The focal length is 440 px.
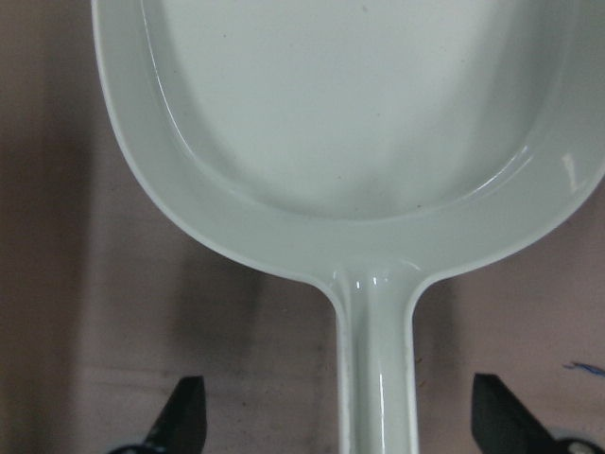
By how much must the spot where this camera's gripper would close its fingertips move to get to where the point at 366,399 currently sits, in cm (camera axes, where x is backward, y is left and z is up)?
(-0.8, -1.2, -0.8)

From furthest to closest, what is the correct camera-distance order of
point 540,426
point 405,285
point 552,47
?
1. point 552,47
2. point 405,285
3. point 540,426

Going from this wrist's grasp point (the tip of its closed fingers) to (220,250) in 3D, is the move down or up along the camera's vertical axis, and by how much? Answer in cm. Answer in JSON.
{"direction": "up", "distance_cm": 4.8}

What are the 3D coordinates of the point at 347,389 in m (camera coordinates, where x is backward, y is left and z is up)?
(-0.168, -0.016, -0.062)

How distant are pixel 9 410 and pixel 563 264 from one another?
32.8cm

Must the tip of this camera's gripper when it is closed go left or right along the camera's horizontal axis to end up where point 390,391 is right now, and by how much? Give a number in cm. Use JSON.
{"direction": "right", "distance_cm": 2.2}

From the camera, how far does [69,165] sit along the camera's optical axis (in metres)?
0.236

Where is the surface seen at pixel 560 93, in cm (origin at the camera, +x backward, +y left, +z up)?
(-20.6, -12.0, 6.3)

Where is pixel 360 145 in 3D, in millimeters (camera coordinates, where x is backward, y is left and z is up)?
(-228, -29, 42)

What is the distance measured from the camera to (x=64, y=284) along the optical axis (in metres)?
0.246

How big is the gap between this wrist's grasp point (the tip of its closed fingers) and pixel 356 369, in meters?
0.012

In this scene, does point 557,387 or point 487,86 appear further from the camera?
point 557,387

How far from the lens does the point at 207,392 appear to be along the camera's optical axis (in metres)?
0.253

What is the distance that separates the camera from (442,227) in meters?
0.212

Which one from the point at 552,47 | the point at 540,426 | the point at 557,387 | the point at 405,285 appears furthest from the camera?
the point at 557,387

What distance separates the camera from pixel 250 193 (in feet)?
0.766

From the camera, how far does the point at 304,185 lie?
0.762 feet

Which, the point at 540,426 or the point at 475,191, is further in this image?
the point at 475,191

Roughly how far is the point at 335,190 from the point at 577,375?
170mm

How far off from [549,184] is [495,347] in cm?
10.1

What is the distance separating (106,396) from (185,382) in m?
0.148

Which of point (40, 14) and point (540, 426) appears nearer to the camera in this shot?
point (540, 426)

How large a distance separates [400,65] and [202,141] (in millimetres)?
108

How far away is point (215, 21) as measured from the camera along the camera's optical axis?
22.0 cm

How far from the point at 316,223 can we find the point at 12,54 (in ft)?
0.597

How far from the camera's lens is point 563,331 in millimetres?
240

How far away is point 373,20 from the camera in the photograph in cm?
21.8
